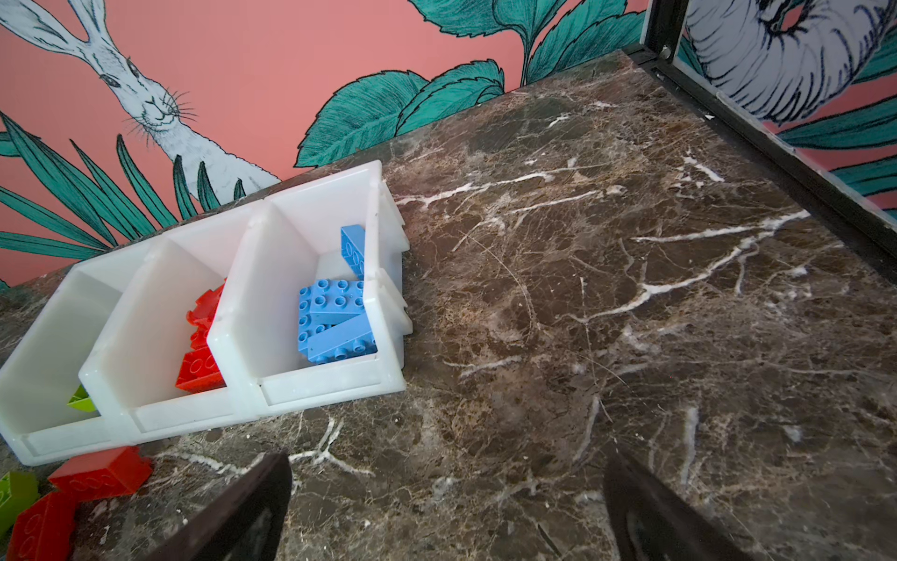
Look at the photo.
Seen from the wrist camera, the lime green lego @ [79, 402] is offset from the fingertips by 333 mm left.
Right now, the blue brick @ [350, 232] is 252 mm from the gripper tips.
